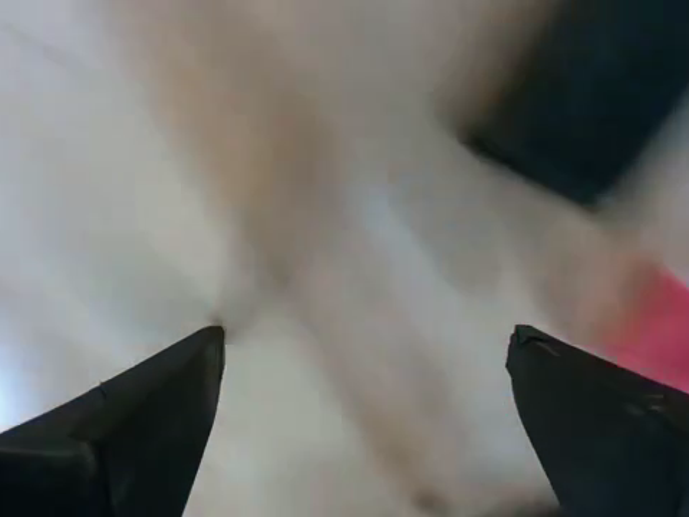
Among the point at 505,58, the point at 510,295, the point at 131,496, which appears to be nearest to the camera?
the point at 131,496

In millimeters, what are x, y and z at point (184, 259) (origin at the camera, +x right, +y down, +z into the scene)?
(-33, 0, 95)

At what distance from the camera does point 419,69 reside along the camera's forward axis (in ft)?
0.277

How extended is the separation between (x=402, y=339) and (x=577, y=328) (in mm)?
52

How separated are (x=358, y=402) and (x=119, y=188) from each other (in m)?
0.085

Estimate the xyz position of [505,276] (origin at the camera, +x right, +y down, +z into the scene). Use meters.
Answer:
(0.040, 0.004, 0.117)

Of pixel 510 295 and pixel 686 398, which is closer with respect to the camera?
pixel 686 398

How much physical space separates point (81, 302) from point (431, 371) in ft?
0.296

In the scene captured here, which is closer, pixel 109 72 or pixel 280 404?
pixel 109 72

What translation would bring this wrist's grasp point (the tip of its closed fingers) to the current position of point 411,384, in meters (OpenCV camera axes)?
(0.014, 0.015, 0.023)

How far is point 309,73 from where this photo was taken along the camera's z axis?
8.1cm

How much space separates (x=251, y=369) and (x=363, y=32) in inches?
3.18

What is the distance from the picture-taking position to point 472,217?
0.344 feet

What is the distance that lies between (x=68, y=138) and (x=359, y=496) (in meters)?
0.143

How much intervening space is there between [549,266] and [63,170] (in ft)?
0.357

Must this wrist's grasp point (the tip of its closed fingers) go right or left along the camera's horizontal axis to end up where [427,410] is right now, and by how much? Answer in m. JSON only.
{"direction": "right", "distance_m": 0.020}

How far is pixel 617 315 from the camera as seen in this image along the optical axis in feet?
0.431

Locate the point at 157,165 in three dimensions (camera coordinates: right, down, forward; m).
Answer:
(-0.034, -0.017, 0.084)

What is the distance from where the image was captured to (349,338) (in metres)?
0.117

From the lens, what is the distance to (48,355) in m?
0.101

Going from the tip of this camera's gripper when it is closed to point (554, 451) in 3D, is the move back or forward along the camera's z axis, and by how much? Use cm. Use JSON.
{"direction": "back", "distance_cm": 2.2}

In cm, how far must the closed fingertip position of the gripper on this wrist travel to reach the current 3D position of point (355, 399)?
2.9

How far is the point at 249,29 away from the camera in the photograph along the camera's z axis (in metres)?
0.075

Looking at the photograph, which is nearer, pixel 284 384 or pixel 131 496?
pixel 131 496

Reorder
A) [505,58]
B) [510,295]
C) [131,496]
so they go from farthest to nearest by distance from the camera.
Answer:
[510,295] → [505,58] → [131,496]

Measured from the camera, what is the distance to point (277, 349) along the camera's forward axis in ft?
0.376

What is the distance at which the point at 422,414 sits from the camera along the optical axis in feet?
0.463
